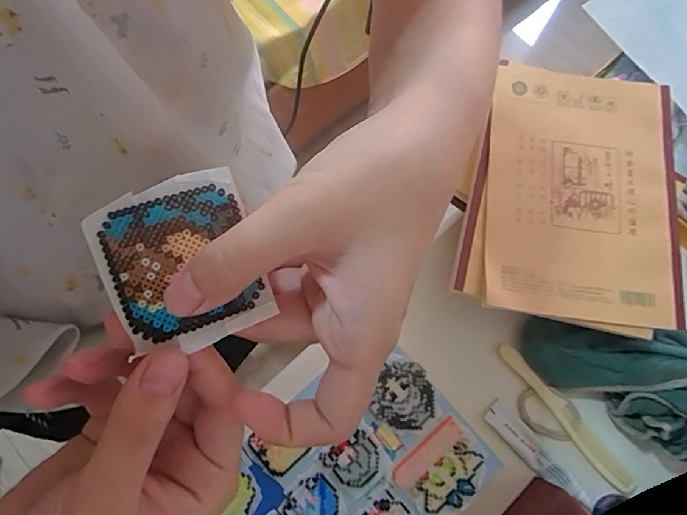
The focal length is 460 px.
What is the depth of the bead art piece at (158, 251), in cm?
16.6
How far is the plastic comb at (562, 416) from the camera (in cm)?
47.2
